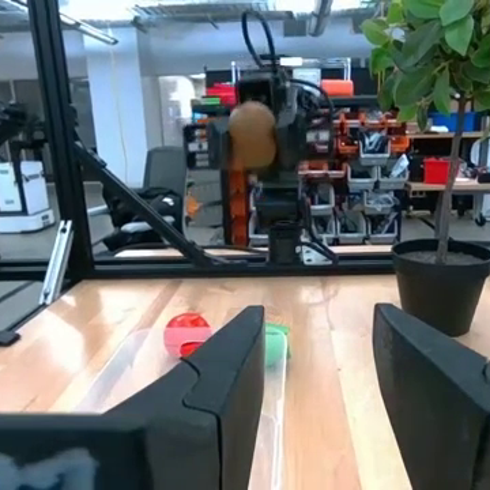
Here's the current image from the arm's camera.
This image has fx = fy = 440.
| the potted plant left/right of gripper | Right |
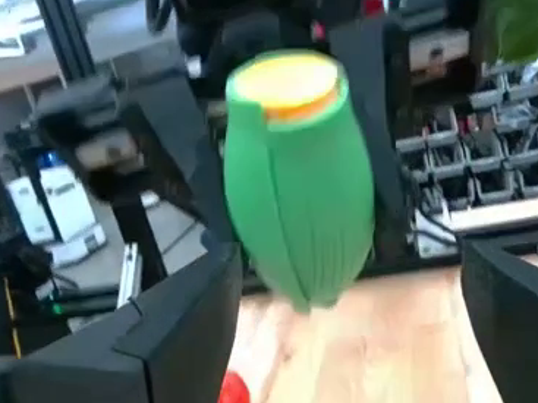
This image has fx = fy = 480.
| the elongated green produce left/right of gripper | Left |
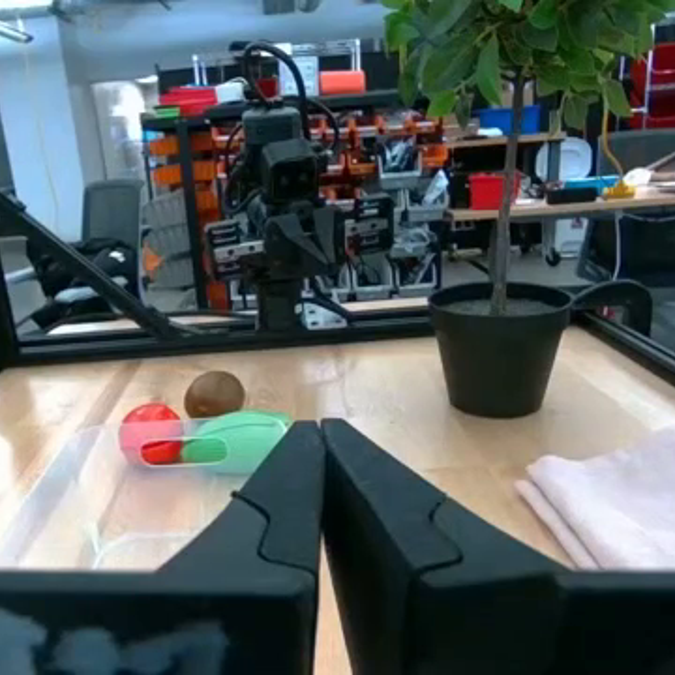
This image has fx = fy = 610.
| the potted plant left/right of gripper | Right |
